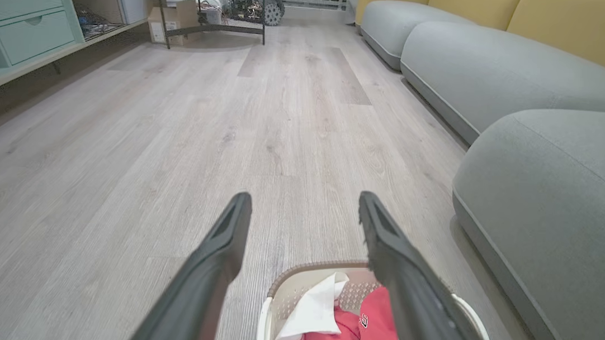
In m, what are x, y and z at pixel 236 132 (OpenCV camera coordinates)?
(-0.264, -0.154, 1.098)

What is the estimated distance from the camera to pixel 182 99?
130.4 cm

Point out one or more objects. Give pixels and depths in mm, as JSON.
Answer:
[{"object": "basket", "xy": [302, 279], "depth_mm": 454}]

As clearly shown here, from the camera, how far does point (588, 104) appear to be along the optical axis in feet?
2.282

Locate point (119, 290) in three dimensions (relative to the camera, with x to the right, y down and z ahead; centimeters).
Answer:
(-37.8, 24.9, 56.3)

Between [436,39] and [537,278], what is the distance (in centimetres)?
128.2

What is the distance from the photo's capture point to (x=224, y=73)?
5.374ft

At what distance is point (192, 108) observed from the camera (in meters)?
1.244

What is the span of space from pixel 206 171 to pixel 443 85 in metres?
1.088

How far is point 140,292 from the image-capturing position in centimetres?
56.3

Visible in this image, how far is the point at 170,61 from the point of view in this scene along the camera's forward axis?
1.735 m

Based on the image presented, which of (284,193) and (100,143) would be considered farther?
(100,143)

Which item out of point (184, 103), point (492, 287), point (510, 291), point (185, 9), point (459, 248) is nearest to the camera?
point (510, 291)

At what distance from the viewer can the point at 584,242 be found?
37.6cm

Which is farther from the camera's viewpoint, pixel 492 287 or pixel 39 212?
pixel 39 212

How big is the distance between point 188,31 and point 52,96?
1.068 metres

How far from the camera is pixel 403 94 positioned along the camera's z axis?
155.1 centimetres

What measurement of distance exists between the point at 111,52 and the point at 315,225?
1.980 meters
